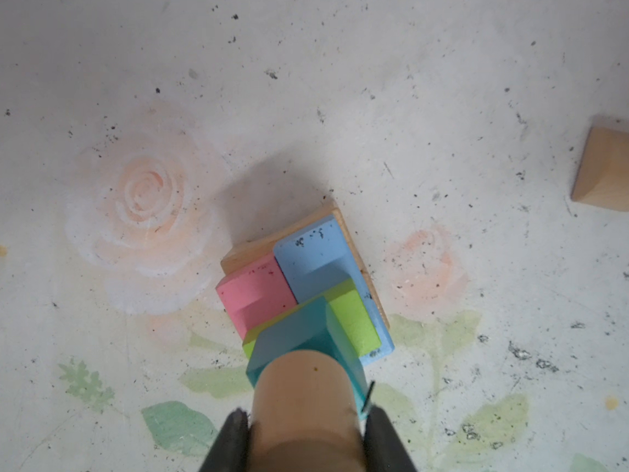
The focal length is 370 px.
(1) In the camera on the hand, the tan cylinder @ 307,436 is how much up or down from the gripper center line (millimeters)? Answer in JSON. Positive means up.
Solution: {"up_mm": 13}
